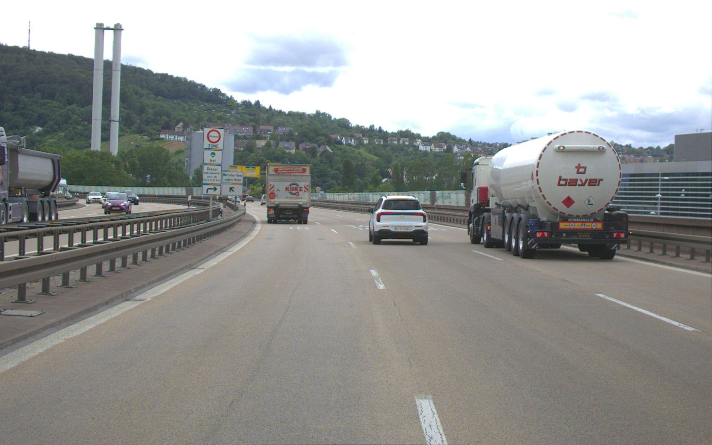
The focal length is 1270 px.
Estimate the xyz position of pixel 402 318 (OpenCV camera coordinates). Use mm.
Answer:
(629, 1300, 16504)

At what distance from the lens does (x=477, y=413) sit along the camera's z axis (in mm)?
9191

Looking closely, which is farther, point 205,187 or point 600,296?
point 205,187

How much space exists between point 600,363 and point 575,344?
164 cm

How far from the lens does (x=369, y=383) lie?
10.6 meters

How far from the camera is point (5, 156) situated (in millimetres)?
43502

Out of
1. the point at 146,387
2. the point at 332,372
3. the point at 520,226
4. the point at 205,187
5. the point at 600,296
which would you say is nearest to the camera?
the point at 146,387

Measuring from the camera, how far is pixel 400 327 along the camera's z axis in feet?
50.3

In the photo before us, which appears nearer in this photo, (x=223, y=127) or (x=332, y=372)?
(x=332, y=372)

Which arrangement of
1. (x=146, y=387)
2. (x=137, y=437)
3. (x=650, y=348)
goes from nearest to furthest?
(x=137, y=437) < (x=146, y=387) < (x=650, y=348)

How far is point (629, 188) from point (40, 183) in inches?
985

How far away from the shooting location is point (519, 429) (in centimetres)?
860

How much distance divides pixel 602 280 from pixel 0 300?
13536 mm

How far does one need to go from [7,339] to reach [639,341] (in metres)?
6.88

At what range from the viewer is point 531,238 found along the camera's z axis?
34403mm

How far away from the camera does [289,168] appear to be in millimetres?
73498

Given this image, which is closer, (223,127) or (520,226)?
(520,226)

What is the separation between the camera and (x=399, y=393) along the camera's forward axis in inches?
397

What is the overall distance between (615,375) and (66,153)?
141 ft

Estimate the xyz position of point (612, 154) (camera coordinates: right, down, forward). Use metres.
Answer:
(6.49, -1.59, 31.88)

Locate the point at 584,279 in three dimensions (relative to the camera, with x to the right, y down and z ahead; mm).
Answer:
(4602, 1223, 25315)

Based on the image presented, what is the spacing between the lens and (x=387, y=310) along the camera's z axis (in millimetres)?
17677

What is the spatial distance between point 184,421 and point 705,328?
29.7 feet
